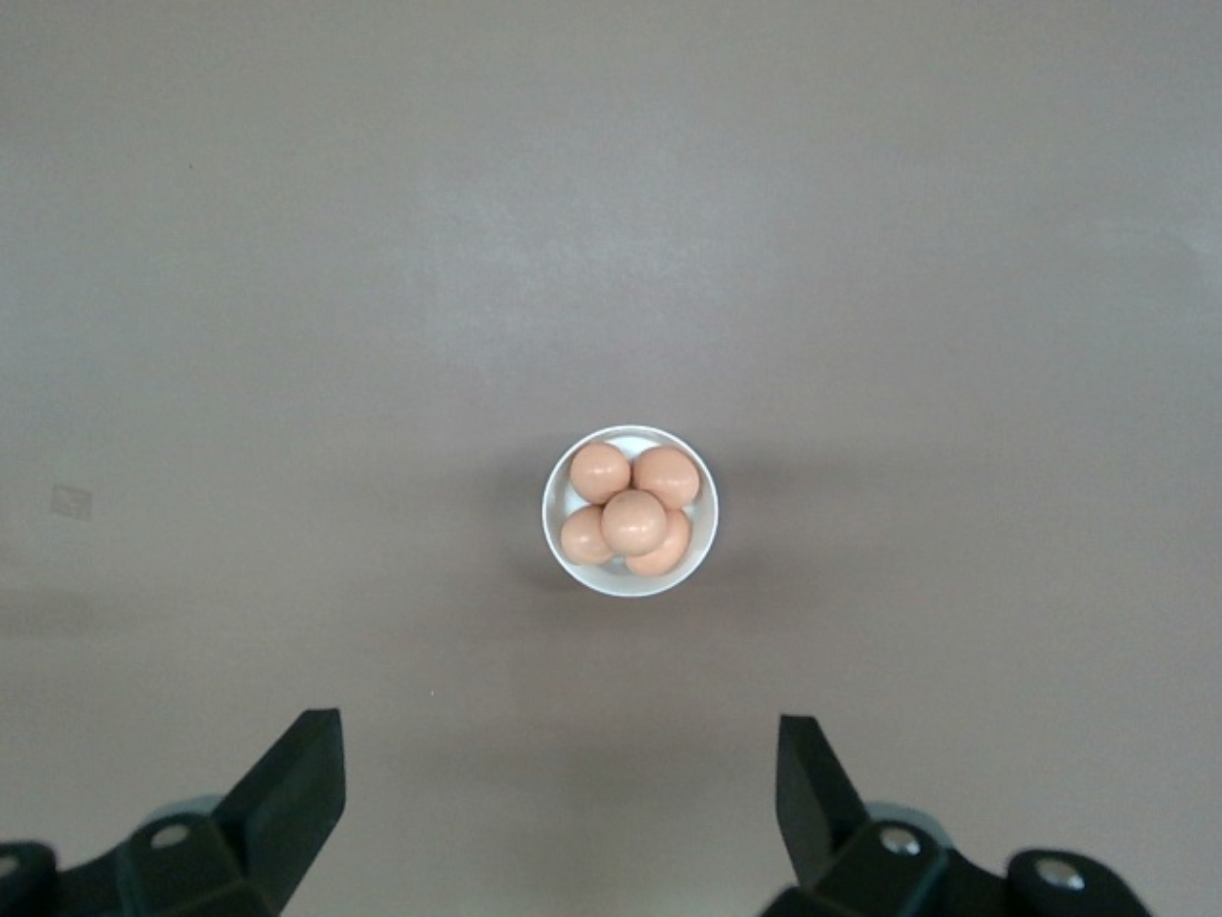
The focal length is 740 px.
### How far does the white bowl seen at x=613, y=577 sit from the egg seen at x=634, y=516?
approx. 62mm

### Jaw opening for the egg seen at x=634, y=516?
approx. 42mm

### Please work out how wide the white bowl seen at x=613, y=577 is.
approx. 120mm

### camera to the egg seen at x=634, y=516 distance pls
approx. 486mm

